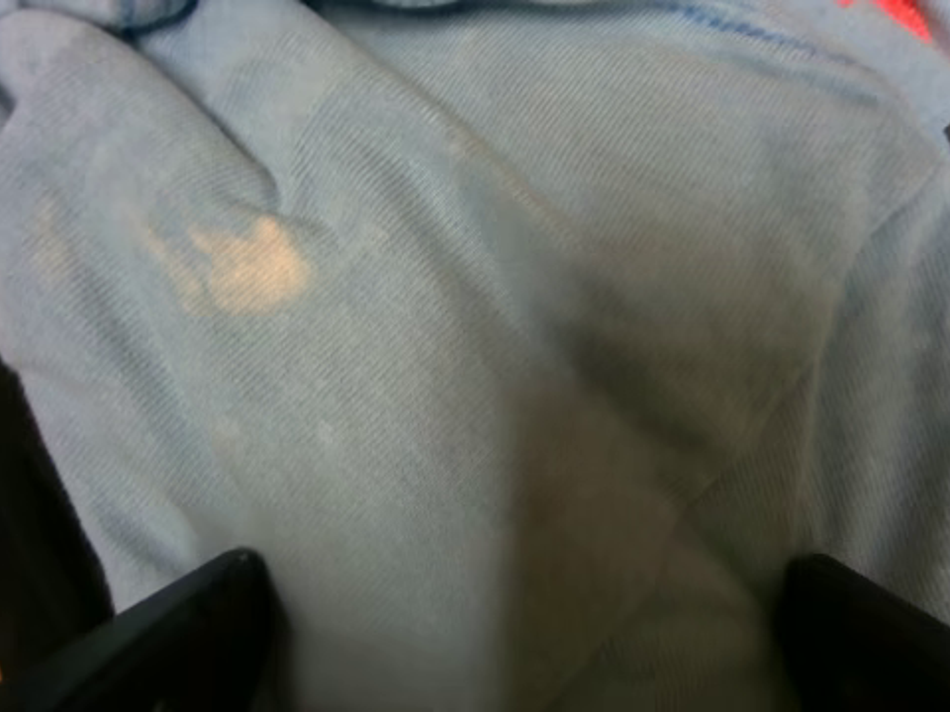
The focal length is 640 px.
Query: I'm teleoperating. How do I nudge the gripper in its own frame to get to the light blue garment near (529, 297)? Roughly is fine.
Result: 0 centimetres right, 4 centimetres up, 2 centimetres forward
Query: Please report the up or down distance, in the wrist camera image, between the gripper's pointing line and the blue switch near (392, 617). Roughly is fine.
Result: Can't see any blue switch
